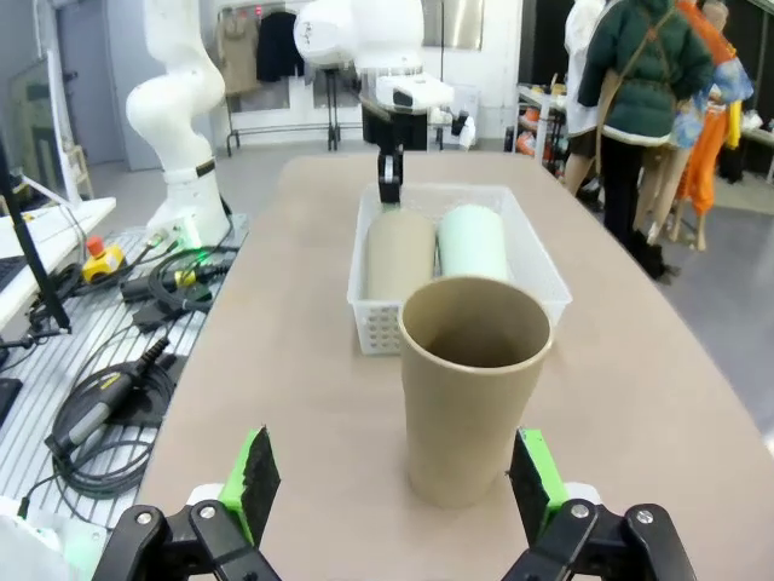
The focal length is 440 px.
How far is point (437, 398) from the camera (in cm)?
22.7
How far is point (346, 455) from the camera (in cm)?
34.6
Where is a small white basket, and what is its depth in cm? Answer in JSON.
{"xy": [533, 272], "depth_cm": 48.7}
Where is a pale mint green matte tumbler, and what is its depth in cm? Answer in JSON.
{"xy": [472, 233], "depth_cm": 47.4}
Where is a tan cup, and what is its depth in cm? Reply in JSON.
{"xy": [474, 333], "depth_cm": 28.6}
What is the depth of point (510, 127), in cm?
343.6
